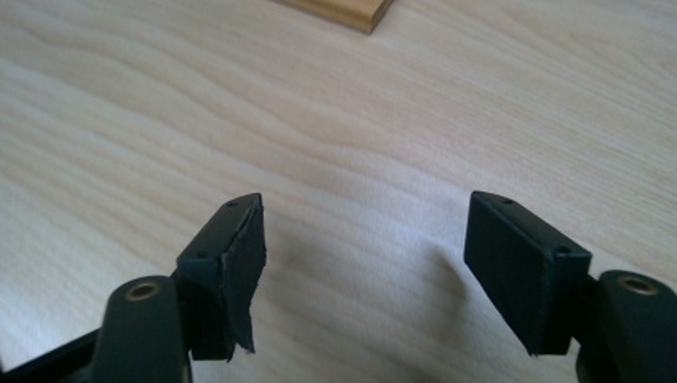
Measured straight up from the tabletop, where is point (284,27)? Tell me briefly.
Relative to the tabletop, the height of point (284,27) is 0.0 cm.
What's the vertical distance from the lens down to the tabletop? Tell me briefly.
The camera is 10.8 cm above the tabletop.
